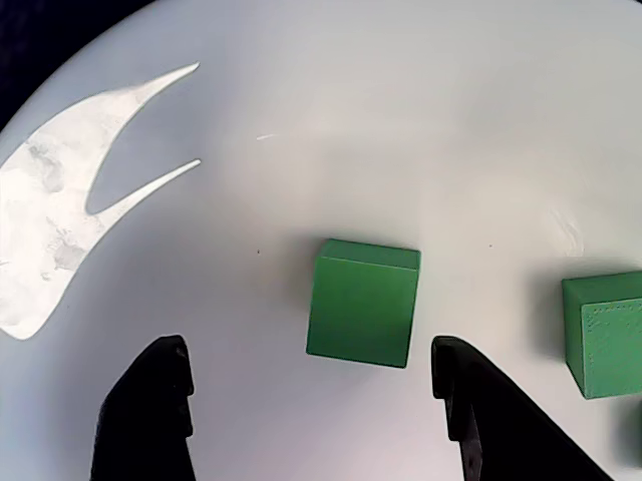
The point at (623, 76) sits 11.0 cm from the camera.
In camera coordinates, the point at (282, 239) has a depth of 12.7 cm.
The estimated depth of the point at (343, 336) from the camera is 11.2 cm.
